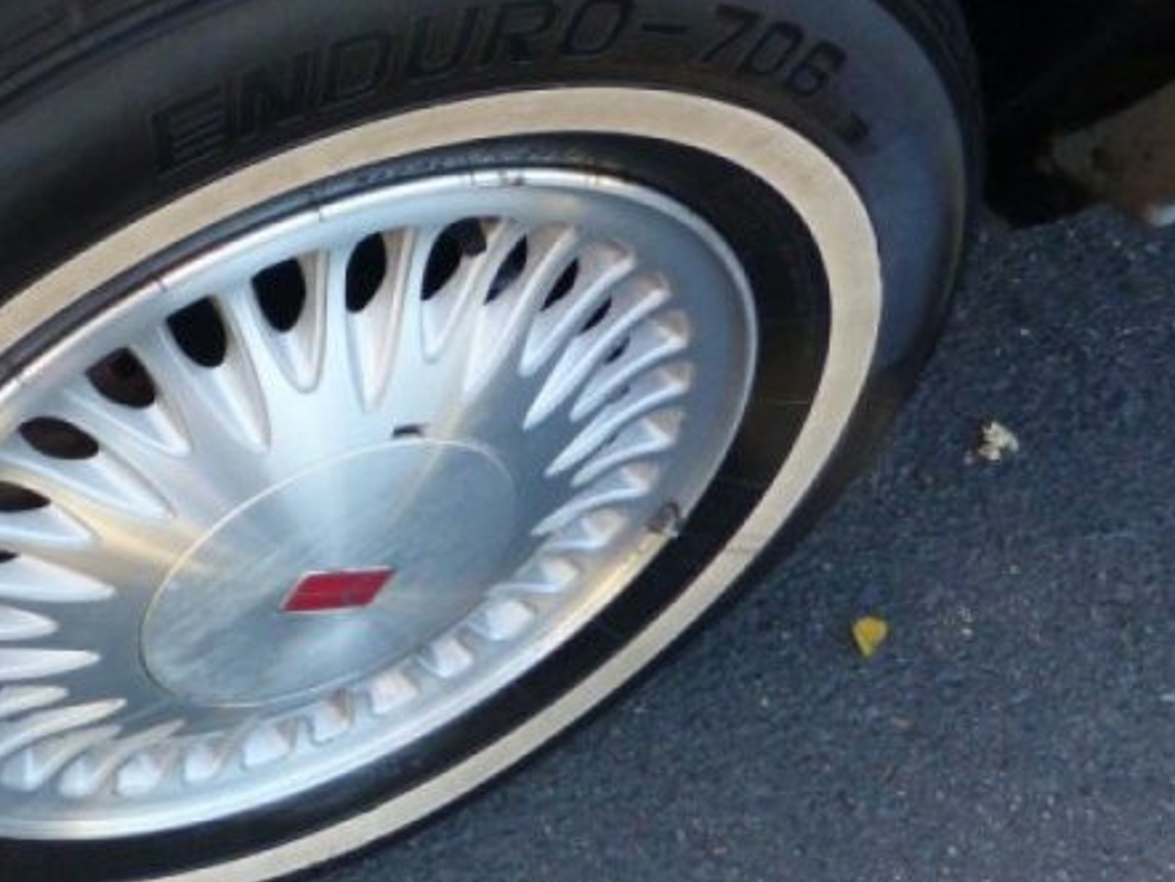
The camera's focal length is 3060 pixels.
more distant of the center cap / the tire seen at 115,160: The center cap.
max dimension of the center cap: 0.17 m.
